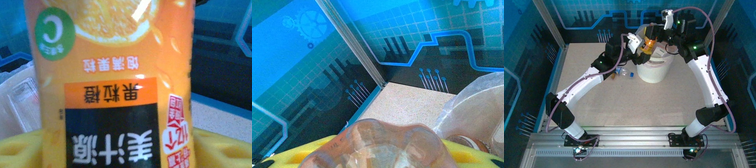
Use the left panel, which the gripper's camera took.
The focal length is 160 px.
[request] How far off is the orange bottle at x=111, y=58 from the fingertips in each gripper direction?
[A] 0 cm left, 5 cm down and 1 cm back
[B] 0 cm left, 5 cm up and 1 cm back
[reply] B
